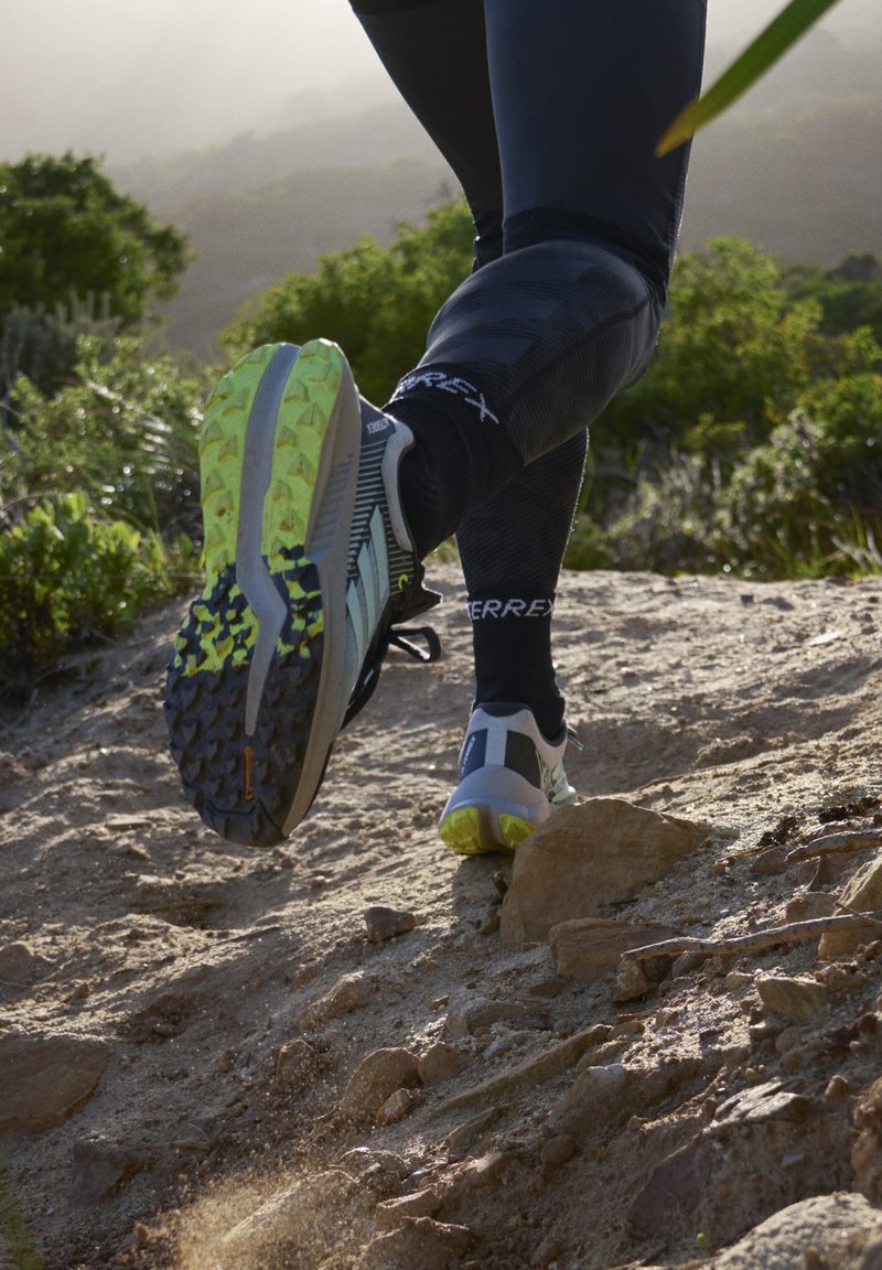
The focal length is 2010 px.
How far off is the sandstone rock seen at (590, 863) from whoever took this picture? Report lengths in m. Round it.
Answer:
1.4
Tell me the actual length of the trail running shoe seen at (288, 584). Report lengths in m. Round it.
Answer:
0.3
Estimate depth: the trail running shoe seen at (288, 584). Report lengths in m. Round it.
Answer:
1.2
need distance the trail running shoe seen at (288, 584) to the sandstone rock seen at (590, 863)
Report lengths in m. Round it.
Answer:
0.4
